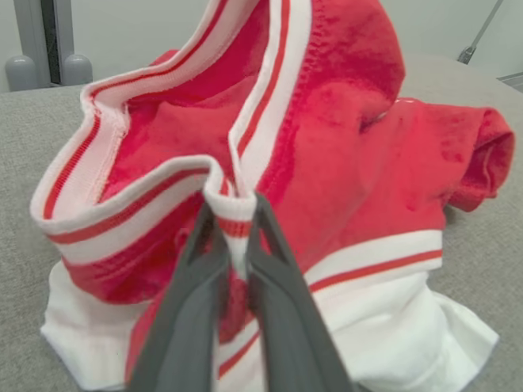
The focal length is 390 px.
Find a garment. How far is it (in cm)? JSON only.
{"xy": [264, 112], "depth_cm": 12.4}
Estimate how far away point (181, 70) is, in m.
0.158
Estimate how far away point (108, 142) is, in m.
0.147
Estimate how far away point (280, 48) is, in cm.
13.1
